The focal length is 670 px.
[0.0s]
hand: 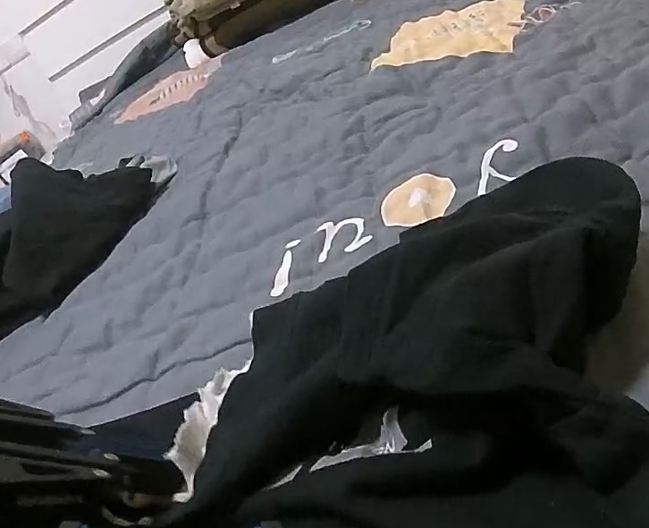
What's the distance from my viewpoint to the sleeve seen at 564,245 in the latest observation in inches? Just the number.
10.5
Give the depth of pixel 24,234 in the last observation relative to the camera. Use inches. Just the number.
24.8
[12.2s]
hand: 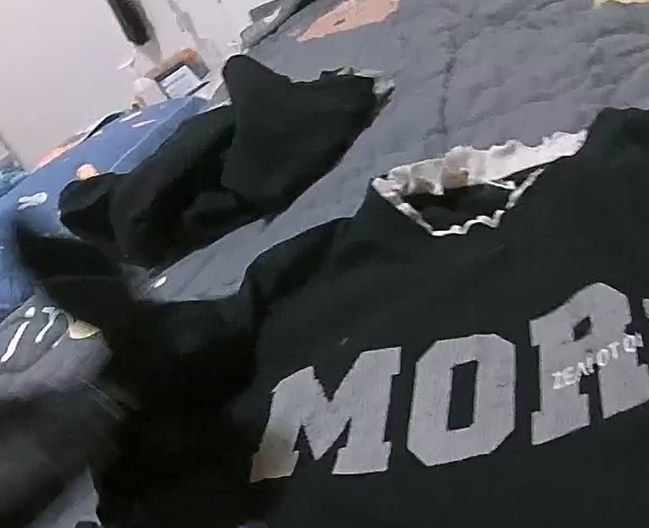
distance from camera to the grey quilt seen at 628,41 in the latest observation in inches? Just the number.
23.1
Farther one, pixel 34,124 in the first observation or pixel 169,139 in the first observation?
pixel 34,124 in the first observation
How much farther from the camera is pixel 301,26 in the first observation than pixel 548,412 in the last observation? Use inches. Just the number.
37.9
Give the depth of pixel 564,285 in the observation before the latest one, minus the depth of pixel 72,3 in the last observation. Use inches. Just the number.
-68.0
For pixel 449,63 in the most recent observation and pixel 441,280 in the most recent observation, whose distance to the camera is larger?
pixel 449,63 in the most recent observation
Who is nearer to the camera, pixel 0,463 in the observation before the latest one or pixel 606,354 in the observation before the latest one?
pixel 0,463 in the observation before the latest one
